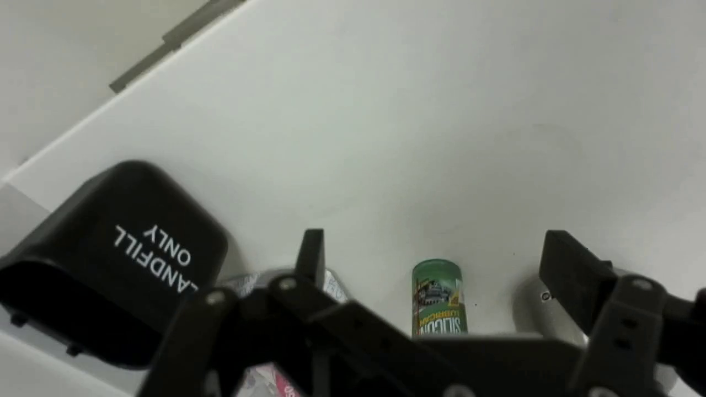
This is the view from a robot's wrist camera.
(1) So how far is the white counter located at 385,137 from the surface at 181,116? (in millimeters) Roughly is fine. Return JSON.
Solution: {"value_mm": 208}
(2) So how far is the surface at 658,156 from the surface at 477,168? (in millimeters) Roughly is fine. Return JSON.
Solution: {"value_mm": 170}
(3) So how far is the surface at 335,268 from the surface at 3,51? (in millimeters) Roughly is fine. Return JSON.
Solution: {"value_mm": 529}
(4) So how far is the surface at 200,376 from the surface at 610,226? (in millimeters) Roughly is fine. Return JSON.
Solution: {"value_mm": 499}
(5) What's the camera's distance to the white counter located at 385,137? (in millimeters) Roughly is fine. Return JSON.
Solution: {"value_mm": 409}
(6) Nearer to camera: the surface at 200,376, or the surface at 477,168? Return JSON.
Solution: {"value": "surface at 200,376"}
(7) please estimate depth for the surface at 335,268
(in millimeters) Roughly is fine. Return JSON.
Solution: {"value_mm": 558}
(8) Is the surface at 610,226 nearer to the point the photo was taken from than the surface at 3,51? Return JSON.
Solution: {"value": true}
